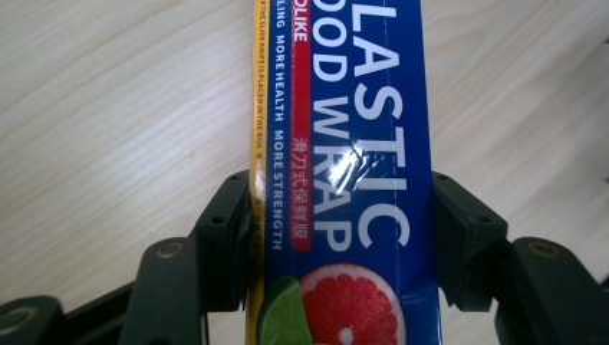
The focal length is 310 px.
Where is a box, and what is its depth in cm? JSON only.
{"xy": [343, 291], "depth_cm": 8.1}
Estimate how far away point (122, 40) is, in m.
0.181
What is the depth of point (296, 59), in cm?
9.5
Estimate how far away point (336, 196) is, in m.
0.087
